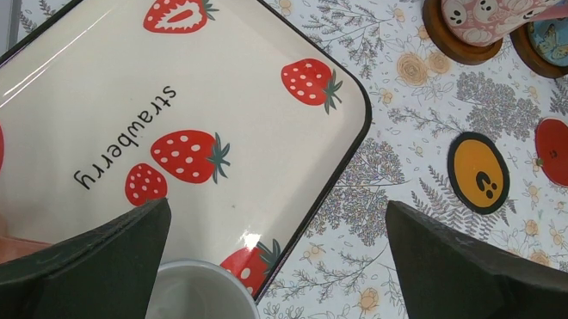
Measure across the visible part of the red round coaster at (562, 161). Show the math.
Actual size ≈ 8.7 cm
Edge pixels: (553, 118), (567, 187)
Size in the image = √((567 - 553)² + (187 - 118)²) = 70 px
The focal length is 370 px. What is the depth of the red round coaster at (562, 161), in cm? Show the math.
Depth = focal length × actual size / size in the image = 370 × 8.7 / 70 = 46.0 cm
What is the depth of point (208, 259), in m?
0.30
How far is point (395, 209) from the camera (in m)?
0.14
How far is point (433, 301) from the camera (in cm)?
10.4
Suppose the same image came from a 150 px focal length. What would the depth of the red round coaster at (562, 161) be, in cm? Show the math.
Depth = focal length × actual size / size in the image = 150 × 8.7 / 70 = 18.6 cm
